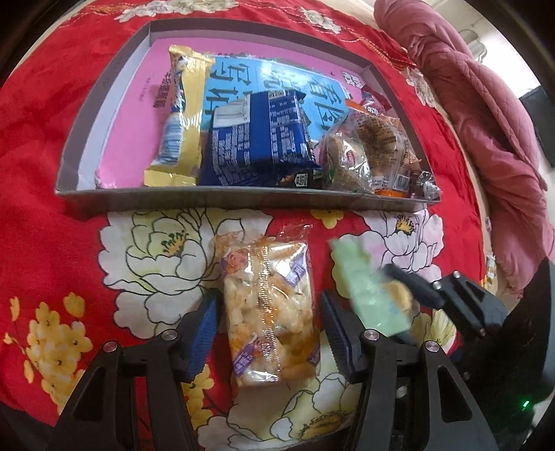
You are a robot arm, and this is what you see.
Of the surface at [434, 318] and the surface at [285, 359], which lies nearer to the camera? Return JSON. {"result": "surface at [285, 359]"}
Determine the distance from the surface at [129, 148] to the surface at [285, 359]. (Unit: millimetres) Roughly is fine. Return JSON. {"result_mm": 158}
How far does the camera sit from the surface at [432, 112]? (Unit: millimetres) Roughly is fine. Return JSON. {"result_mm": 324}
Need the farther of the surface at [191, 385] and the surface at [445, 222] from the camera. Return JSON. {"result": "surface at [445, 222]"}
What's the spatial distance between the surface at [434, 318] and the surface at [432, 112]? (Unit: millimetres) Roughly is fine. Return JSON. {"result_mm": 451}
